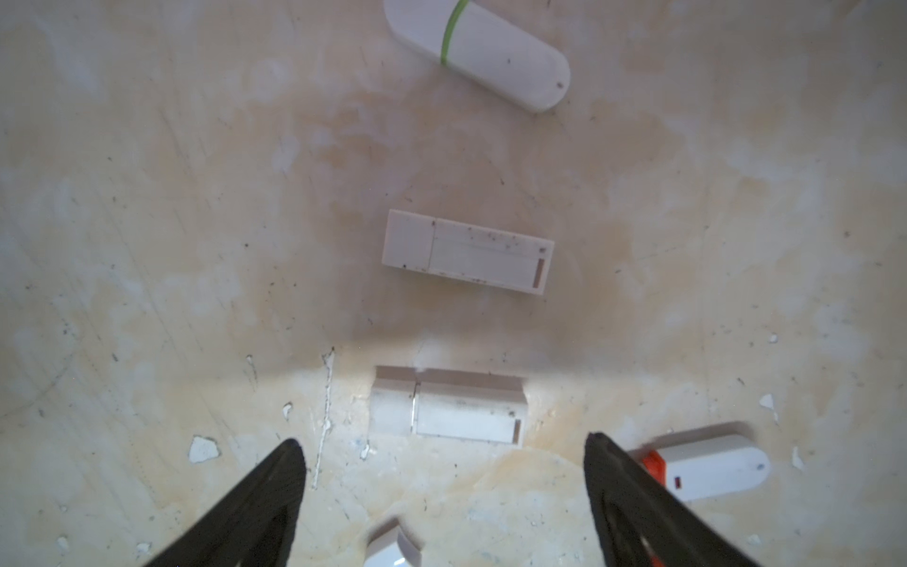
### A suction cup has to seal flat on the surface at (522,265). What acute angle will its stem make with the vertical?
6 deg

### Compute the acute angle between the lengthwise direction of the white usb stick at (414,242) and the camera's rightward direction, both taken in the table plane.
11 deg

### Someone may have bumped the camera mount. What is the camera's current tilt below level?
78 deg

